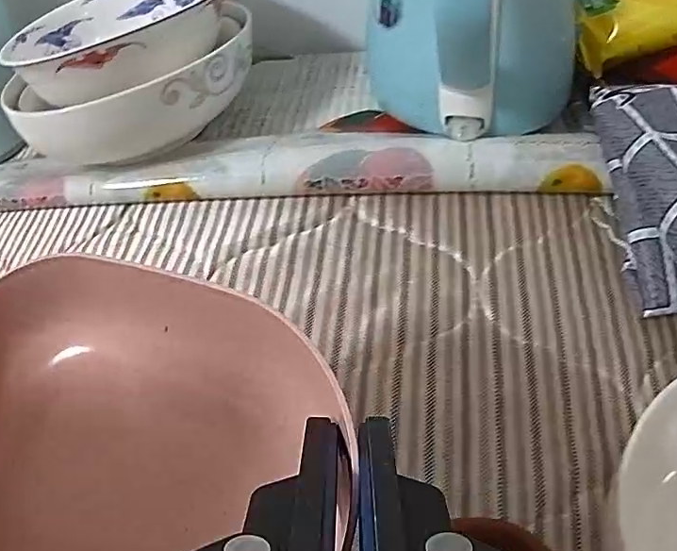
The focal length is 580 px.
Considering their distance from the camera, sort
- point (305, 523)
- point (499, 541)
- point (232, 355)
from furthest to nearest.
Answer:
point (499, 541) > point (232, 355) > point (305, 523)

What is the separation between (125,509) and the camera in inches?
5.50

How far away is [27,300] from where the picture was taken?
0.523 feet

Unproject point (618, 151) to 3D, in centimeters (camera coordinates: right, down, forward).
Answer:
(14.9, -6.7, 28.1)

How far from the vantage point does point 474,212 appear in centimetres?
33.5

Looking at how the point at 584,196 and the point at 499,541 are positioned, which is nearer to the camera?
the point at 499,541

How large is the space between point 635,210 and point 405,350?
143 mm

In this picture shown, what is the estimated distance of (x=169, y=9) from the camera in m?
0.44

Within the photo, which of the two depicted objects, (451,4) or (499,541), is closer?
(499,541)

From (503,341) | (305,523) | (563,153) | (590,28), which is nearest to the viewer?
(305,523)

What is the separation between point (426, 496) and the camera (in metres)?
0.09

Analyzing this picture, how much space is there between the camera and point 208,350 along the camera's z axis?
0.489ft

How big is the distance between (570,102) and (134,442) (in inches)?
14.38

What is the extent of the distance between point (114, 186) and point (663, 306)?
13.32 inches

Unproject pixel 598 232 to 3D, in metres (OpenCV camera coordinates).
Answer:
(0.151, -0.025, 0.314)

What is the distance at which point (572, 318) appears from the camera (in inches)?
11.02

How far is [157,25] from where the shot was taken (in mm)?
318

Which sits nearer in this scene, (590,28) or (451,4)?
(451,4)

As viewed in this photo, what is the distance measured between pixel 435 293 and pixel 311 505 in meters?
0.22

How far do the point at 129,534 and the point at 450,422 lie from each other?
158 mm

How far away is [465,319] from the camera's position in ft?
0.95

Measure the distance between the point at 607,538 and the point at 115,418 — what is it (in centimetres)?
16.5

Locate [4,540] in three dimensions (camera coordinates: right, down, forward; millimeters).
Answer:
(-97, 76, 135)
